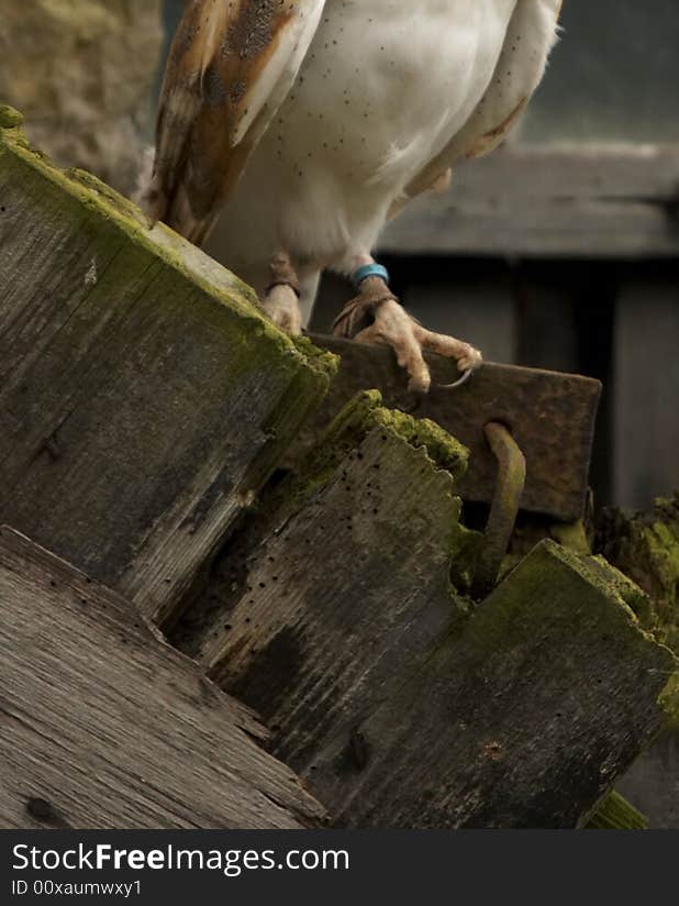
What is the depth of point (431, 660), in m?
3.289
